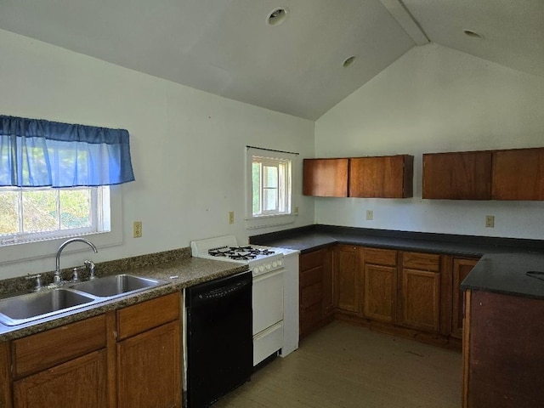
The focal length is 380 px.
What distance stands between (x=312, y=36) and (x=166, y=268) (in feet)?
7.06

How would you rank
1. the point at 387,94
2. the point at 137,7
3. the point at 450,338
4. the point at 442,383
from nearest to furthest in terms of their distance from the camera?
the point at 137,7
the point at 442,383
the point at 450,338
the point at 387,94

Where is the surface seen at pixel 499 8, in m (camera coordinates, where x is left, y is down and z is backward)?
(-1.39, -1.19, -2.32)

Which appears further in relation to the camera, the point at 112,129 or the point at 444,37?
the point at 444,37

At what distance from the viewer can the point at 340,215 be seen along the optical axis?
4660 mm

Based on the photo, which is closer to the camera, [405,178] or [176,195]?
[176,195]

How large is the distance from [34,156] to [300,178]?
9.72ft

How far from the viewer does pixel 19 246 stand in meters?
2.10

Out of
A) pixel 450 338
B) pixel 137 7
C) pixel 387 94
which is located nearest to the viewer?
pixel 137 7

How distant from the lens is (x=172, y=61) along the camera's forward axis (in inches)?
107

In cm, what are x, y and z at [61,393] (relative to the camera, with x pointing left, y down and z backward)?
(98, 88, -177)

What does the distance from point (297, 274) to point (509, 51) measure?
2.56 meters

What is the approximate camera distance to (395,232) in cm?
425

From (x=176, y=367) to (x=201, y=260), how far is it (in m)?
0.86

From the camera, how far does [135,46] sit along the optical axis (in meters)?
2.45

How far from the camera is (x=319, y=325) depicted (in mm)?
3873

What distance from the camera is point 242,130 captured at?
3.66 m

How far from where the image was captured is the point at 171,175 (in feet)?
9.78

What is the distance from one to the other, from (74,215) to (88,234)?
16 cm

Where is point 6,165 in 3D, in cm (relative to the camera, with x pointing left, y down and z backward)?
(140, -20, -201)

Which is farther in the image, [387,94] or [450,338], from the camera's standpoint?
[387,94]

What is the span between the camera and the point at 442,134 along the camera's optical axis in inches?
156

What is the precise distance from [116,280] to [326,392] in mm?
1678
